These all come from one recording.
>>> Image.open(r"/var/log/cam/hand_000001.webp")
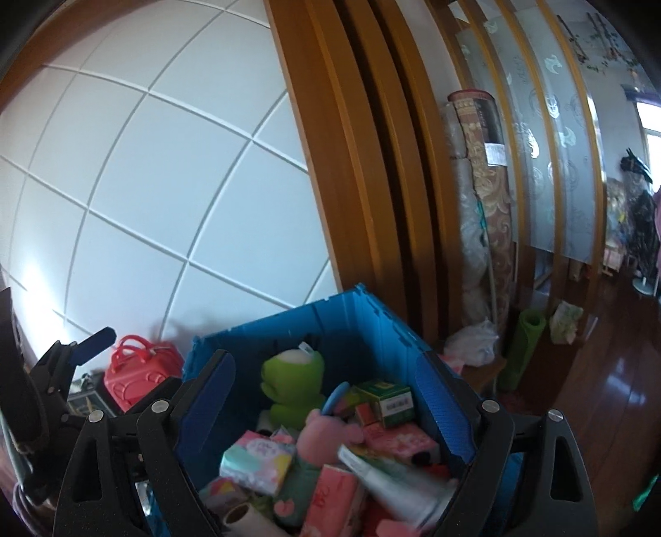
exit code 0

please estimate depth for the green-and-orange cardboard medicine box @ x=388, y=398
35.3 centimeters
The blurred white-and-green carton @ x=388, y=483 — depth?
19.6 centimeters
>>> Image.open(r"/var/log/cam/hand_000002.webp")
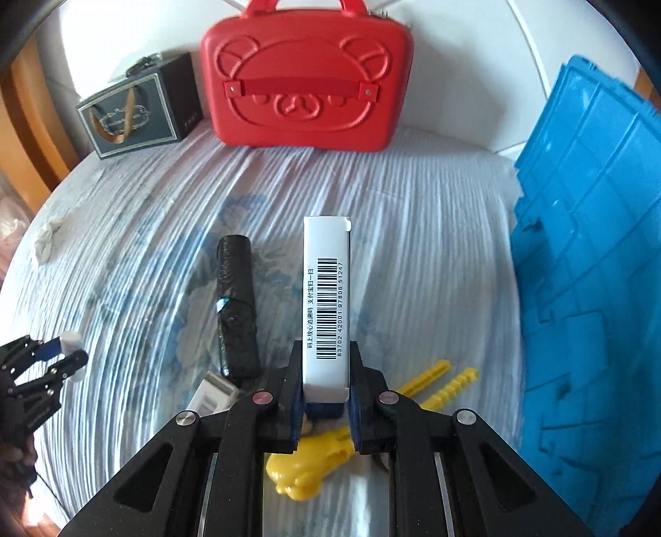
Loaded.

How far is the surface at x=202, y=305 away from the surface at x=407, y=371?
22.2 centimeters
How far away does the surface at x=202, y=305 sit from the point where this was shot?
25.0 centimeters
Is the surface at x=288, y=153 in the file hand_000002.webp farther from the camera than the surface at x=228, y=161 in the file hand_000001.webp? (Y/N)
N
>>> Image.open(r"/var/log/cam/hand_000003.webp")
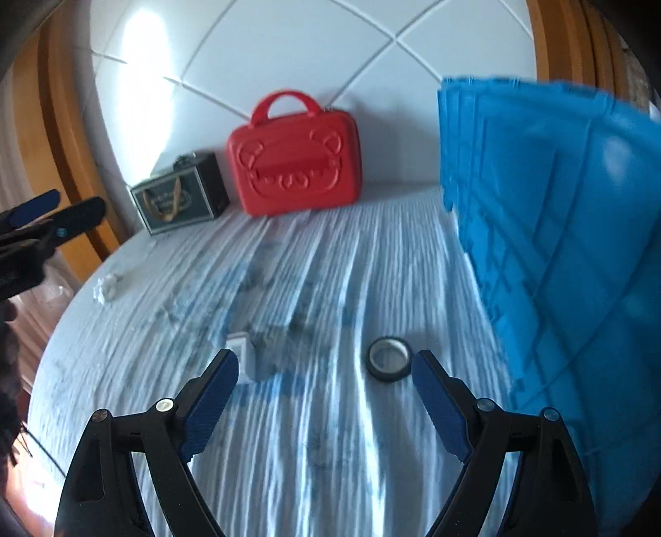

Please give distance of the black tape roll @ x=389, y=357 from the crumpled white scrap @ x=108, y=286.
66.9 centimeters
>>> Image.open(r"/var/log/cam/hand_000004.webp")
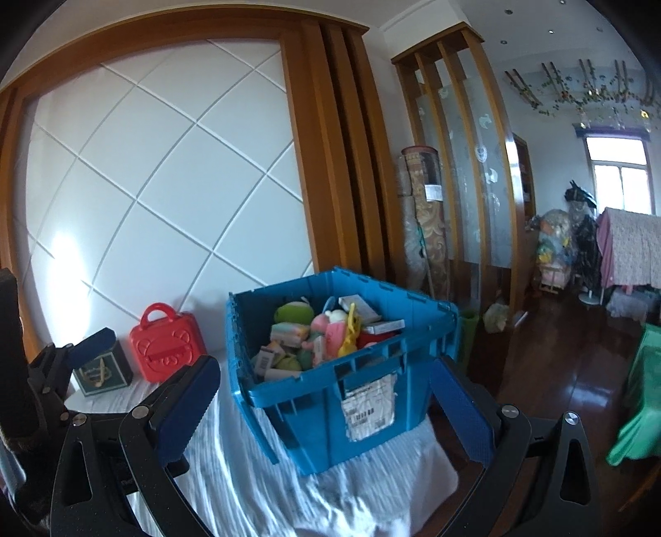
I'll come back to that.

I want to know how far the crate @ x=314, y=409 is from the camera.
37.1 centimeters
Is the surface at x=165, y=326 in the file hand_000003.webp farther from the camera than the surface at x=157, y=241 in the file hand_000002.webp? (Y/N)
Y
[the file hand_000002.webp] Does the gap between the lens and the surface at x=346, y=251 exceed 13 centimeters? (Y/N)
N
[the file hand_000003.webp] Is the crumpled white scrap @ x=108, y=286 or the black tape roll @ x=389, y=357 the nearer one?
the black tape roll
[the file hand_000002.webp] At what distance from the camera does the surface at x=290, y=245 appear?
29.0 centimeters
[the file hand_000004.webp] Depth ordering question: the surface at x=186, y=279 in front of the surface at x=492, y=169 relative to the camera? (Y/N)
Y
